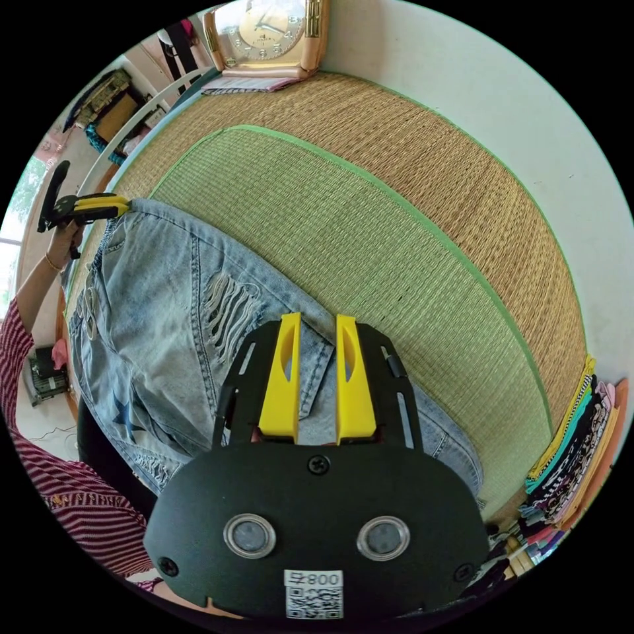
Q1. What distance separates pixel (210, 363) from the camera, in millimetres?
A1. Around 210 mm.

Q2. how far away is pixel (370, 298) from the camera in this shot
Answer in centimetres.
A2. Around 19.3 cm.

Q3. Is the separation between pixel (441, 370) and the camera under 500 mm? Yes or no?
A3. Yes.

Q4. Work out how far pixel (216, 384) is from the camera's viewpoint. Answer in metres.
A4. Around 0.211 m.

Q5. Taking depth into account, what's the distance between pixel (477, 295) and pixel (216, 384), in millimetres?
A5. Around 348 mm.

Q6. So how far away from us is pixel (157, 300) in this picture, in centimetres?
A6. Around 21.1 cm.

